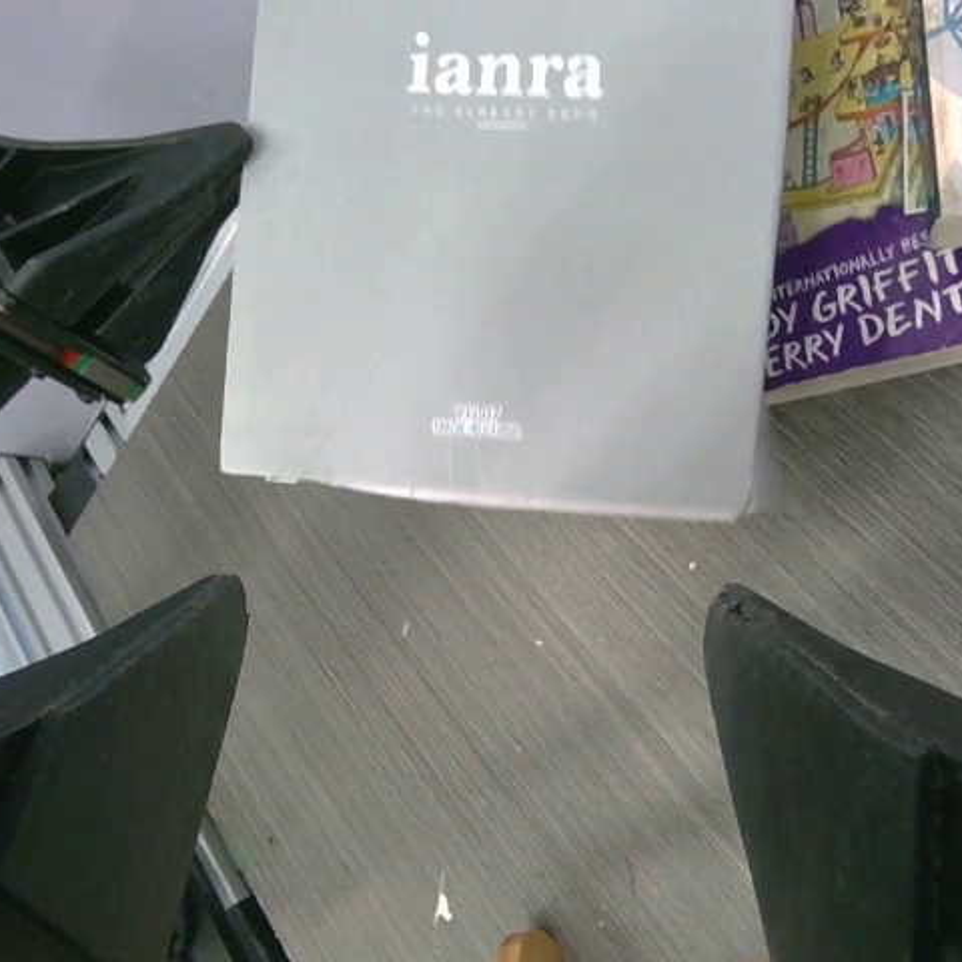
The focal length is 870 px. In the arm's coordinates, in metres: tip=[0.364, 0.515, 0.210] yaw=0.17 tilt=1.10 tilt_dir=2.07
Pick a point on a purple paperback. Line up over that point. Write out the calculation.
Purple paperback: pixel (888, 309)
Spot straight below the gripper: (759, 598)
Error right in the picture ≈ 0.052 m
Error up in the picture ≈ 0.088 m
Picture right, in the arm's axes = (cos(yaw), sin(yaw)) = (cos(0.17), sin(0.17)) = (0.986, 0.169)
Picture up, in the arm's axes = (-sin(yaw), cos(yaw)) = (-0.169, 0.986)
Move = error right · picture right + error up · picture up = 0.052 · (0.986, 0.169) + 0.088 · (-0.169, 0.986) = (0.036, 0.096) m
Goal = tip + move = (0.364, 0.515) + (0.036, 0.096) = (0.400, 0.611) m
Distance to move = √(0.036² + 0.096²) = 0.103 m
Already lined up (within 0.02 m)? 0.103 ≥ 0.02, so no
